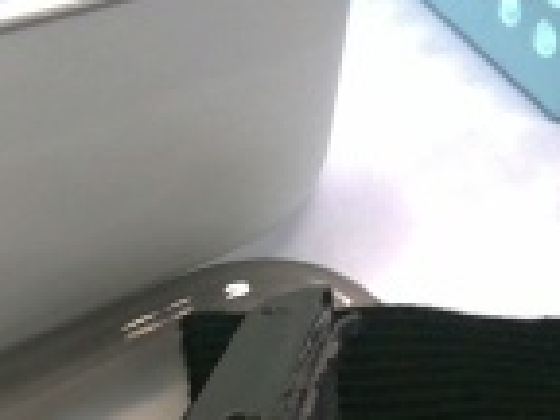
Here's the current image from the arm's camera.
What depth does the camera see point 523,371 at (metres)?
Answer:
0.162 m.
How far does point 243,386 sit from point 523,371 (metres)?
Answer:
I get 0.098 m.
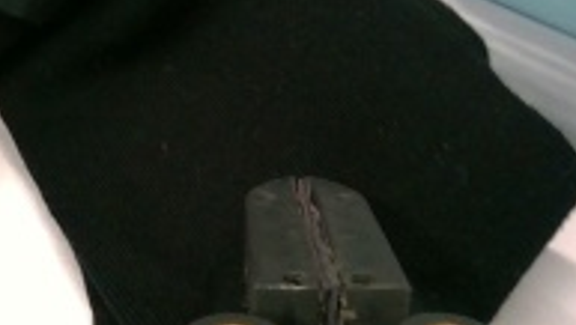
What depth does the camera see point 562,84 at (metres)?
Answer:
0.142 m.
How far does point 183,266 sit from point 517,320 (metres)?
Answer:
I get 0.057 m.
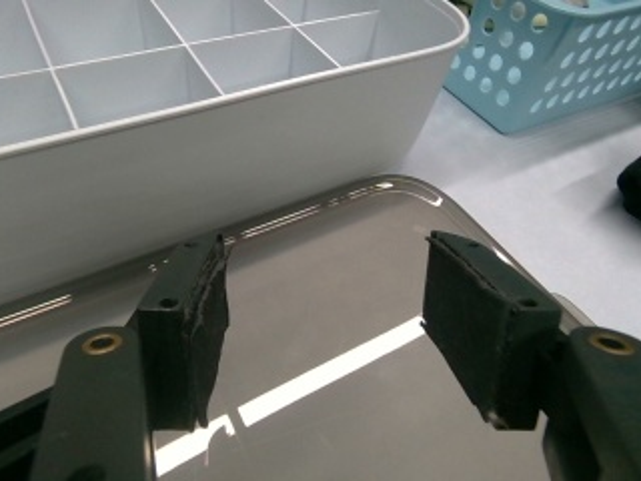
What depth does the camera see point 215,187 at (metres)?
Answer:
0.178 m.
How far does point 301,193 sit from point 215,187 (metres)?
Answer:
I get 0.052 m.
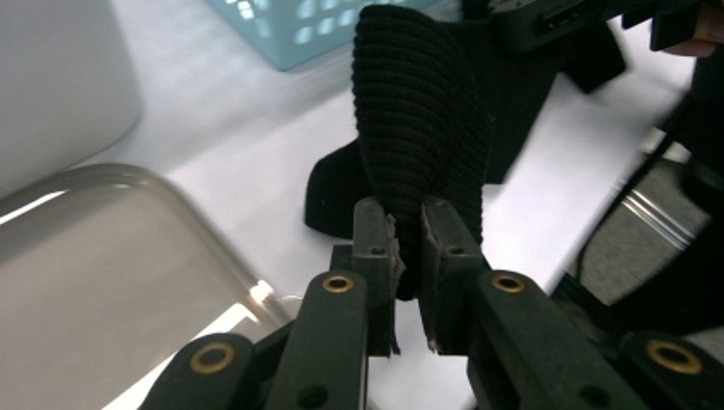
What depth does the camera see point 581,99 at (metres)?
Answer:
0.247 m.
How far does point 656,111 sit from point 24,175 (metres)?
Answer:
I get 0.357 m.
